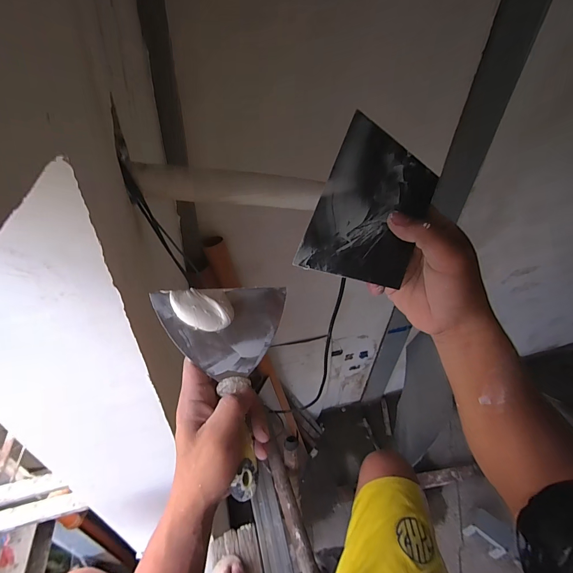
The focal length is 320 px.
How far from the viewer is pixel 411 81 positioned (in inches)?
57.21

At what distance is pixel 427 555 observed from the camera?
535mm

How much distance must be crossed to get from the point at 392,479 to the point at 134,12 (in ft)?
4.430

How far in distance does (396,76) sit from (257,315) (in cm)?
157.0

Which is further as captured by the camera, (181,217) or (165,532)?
(181,217)

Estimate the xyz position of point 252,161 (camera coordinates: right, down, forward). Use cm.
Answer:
(-14.3, -52.0, 133.0)

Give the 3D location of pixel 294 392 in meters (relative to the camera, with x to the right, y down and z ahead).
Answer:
(0.060, 0.789, 2.386)

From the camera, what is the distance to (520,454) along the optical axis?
30.9cm

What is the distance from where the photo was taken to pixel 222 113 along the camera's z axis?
3.935ft

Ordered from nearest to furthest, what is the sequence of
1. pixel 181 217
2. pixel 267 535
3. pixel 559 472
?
pixel 559 472, pixel 267 535, pixel 181 217

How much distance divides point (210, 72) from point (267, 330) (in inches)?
44.28

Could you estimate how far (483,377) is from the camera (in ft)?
0.989

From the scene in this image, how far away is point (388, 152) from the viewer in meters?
0.286

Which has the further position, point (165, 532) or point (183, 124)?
point (183, 124)

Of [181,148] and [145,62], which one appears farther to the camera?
[181,148]

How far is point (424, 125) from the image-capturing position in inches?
60.31

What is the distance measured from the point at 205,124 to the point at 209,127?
0.56 inches

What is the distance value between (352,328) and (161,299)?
6.851ft

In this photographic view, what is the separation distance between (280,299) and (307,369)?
6.715 feet

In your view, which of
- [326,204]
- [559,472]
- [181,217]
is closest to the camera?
[326,204]

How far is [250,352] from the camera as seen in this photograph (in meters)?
0.335

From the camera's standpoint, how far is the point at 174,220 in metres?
1.319

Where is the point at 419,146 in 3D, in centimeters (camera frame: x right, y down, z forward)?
(65.0, -68.3, 156.6)
